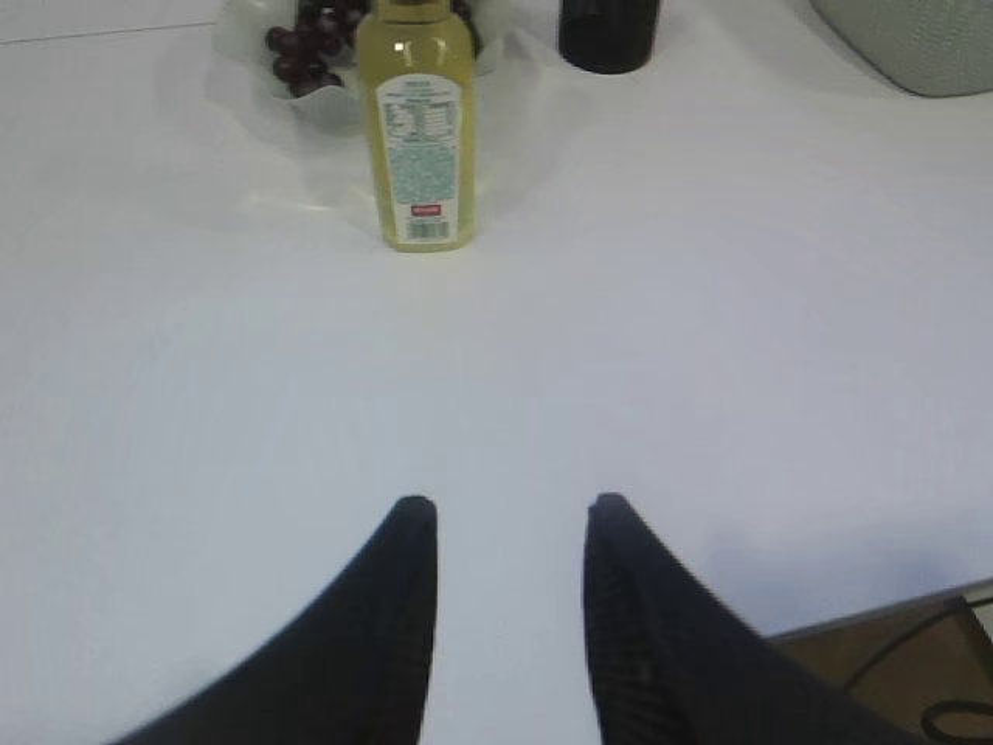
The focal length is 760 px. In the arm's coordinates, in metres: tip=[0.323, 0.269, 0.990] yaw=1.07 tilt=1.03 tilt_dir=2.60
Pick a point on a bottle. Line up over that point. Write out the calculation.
Bottle: at (416, 126)
Spot straight below the gripper: below the picture
Gap right in the picture ≈ -0.040 m
Gap up in the picture ≈ 0.300 m
Picture right, in the arm's axes = (cos(yaw), sin(yaw)) = (cos(1.07), sin(1.07)) = (0.480, 0.877)
Picture up, in the arm's axes = (-sin(yaw), cos(yaw)) = (-0.877, 0.480)
Move = gap right * picture right + gap up * picture up = -0.040 * (0.480, 0.877) + 0.300 * (-0.877, 0.480) = (-0.282, 0.109) m
New position = tip + move = (0.323, 0.269) + (-0.282, 0.109) = (0.041, 0.378) m
Length of the move = sqrt((-0.282)^2 + 0.109^2) = 0.302 m
Lined up before the move (within 0.02 m)? 0.302 >= 0.02, so no
